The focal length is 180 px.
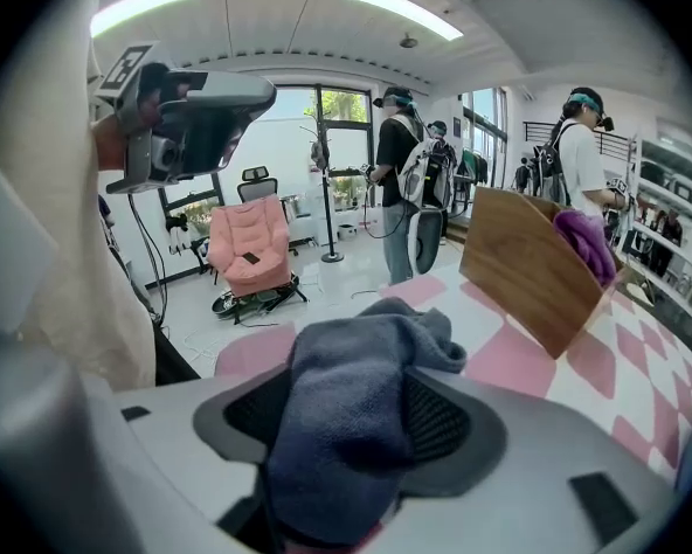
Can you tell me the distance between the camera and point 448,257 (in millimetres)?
2112

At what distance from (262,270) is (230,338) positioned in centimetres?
59.1

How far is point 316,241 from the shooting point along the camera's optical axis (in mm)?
2712

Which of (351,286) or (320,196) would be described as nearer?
(351,286)

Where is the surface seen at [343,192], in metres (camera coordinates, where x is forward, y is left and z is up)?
(3.021, 0.055, 1.534)

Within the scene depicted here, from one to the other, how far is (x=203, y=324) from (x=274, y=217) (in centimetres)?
115.9

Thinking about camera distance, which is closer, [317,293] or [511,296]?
[511,296]

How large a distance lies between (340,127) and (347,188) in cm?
105.7

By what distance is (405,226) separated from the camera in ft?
3.549

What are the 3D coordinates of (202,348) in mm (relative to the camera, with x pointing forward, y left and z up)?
(1080, 1101, -546)

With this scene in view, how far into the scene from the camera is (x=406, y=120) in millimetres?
824

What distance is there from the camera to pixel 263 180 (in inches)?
79.98

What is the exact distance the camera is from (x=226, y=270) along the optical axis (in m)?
1.123

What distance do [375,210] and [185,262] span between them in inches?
128.89

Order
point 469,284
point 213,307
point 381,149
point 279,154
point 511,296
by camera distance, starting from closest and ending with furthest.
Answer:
point 511,296 → point 469,284 → point 381,149 → point 213,307 → point 279,154

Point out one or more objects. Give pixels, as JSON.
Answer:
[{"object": "cloth", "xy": [362, 395]}]

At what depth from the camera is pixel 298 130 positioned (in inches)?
88.75

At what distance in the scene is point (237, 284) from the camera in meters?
1.161
